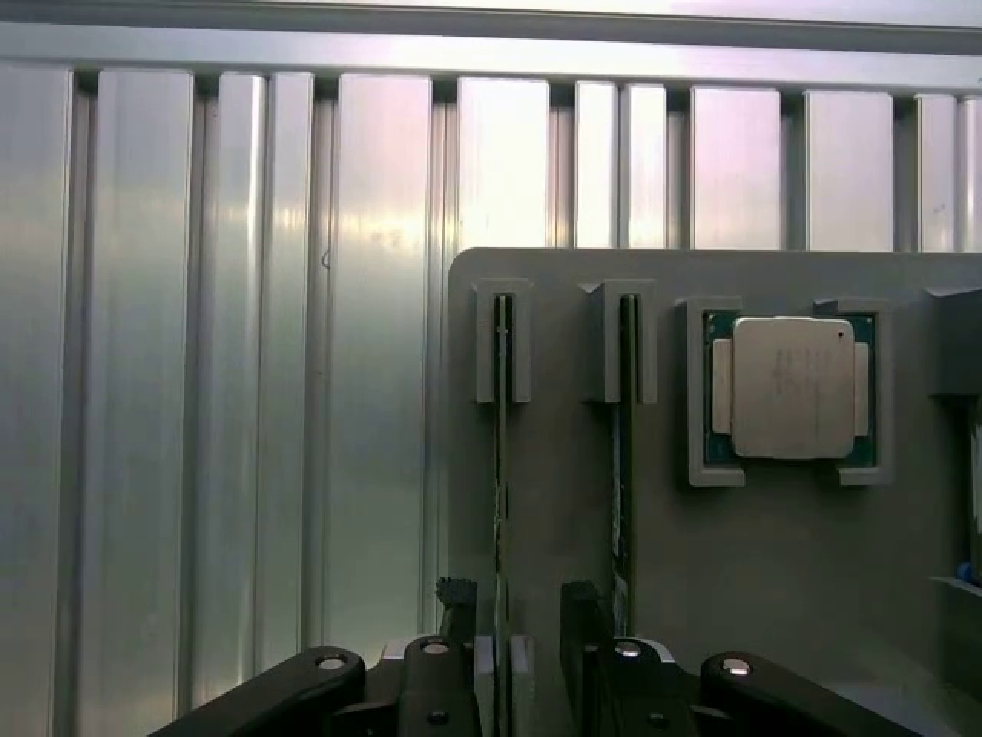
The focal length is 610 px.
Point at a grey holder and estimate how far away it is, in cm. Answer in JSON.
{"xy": [769, 614], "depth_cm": 19.3}
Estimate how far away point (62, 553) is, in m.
0.196
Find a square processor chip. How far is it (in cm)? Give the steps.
Pixel: (790, 387)
Endpoints: (792, 317), (792, 459)
Span in pixels = 459 - 317 = 142 px
Actual span ≈ 4.3 cm
Distance from the camera = focal length * actual span / span in pixels = 610 * 4.3 / 142 = 18.5 cm
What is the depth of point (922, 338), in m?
0.198
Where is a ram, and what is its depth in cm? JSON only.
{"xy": [504, 459], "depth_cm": 17.3}
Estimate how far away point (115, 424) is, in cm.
19.7
